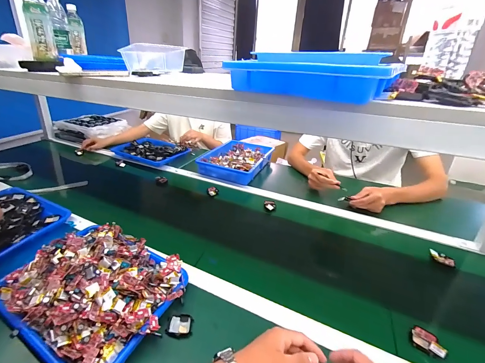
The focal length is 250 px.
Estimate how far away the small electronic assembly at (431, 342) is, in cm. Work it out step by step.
Opposite edges: (410, 331), (447, 353)
Real size ≈ 7.8 cm
Size in pixels = √((447 − 410)² + (353 − 331)²) = 43 px
Depth = focal length × real size / size in pixels = 250 × 7.8 / 43 = 45.3 cm
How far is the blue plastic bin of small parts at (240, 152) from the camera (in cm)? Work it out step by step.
Opposite edges: (198, 157), (262, 169)
Real size ≈ 30.7 cm
Size in pixels = √((262 − 198)² + (169 − 157)²) = 65 px
Depth = focal length × real size / size in pixels = 250 × 30.7 / 65 = 118.1 cm
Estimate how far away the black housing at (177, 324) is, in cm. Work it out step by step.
Opposite edges: (165, 330), (191, 330)
Real size ≈ 4.9 cm
Size in pixels = 191 − 165 = 26 px
Depth = focal length × real size / size in pixels = 250 × 4.9 / 26 = 47.1 cm
